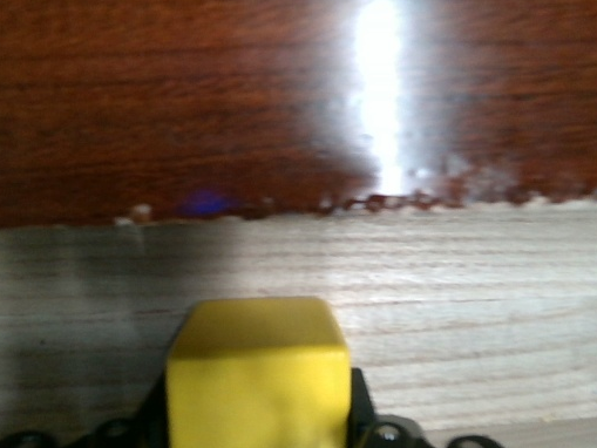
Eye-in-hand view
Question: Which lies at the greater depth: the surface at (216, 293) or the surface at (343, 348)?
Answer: surface at (216, 293)

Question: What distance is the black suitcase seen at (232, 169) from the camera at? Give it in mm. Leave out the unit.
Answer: Not in frame

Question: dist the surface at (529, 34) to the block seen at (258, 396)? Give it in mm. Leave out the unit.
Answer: 105

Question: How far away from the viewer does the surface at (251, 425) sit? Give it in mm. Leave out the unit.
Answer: 123

